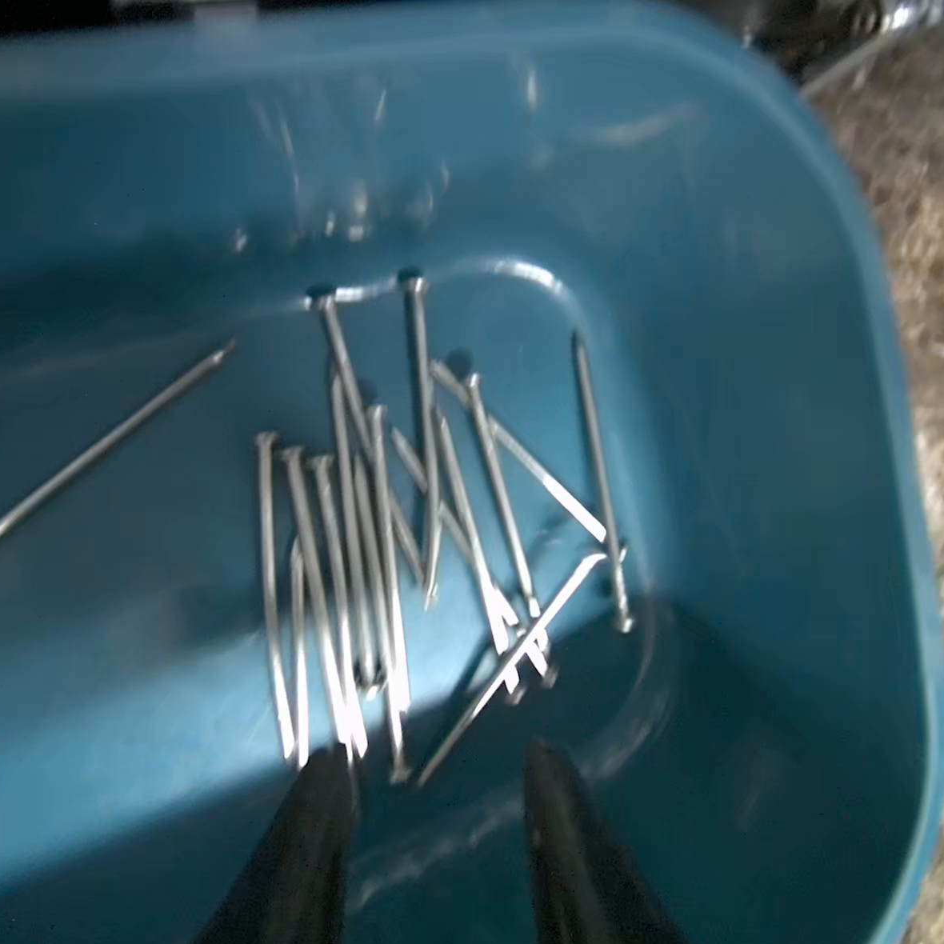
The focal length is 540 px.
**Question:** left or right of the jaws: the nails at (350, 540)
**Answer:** For the nails at (350, 540), it's left.

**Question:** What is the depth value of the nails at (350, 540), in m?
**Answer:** The depth is 0.130m.

